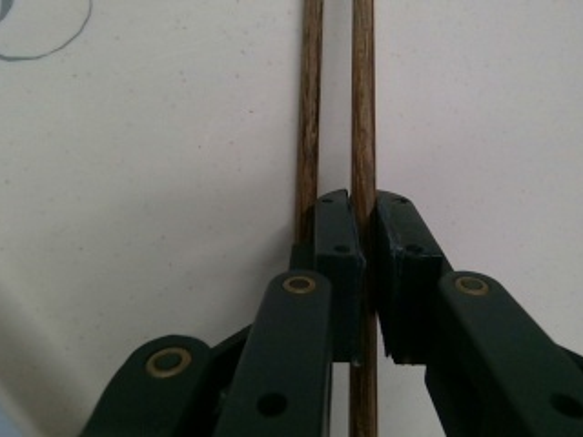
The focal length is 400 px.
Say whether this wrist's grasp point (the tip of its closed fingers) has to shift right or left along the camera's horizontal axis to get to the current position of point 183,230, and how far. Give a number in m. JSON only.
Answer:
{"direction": "left", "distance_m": 0.045}

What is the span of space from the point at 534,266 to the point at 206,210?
0.392ft

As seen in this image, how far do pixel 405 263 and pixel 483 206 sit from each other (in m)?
0.072

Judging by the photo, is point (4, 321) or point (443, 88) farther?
point (443, 88)

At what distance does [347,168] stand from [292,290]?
0.042 metres

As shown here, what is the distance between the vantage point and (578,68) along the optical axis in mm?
144

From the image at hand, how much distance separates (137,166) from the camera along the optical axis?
9.8 centimetres

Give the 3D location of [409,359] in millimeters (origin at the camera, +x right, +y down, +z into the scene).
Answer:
(25, 30, 81)

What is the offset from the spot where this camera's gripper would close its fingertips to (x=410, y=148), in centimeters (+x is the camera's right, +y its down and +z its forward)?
(1.9, -2.4, 1.1)

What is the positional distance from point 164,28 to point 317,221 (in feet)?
0.202

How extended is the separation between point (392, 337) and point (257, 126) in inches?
2.50

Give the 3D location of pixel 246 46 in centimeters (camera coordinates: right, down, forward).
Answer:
(-1.2, -4.6, 10.6)

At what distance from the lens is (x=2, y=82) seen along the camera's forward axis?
0.090 m

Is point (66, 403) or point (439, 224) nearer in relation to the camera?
point (66, 403)

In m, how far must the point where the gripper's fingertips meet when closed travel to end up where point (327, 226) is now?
0.029

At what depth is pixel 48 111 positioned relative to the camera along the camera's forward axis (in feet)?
0.303

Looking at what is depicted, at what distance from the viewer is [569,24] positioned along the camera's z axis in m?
0.142

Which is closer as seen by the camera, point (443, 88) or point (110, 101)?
point (110, 101)

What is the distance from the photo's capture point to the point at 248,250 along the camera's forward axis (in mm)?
107

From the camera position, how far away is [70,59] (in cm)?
9.3

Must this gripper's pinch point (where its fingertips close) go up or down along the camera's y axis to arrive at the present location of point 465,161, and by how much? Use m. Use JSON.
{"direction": "up", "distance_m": 0.021}

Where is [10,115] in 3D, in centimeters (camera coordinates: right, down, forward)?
(-6.1, -2.2, 9.0)

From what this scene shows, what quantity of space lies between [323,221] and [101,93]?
0.197ft

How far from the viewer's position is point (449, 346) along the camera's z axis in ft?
0.232

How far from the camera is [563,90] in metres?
0.142
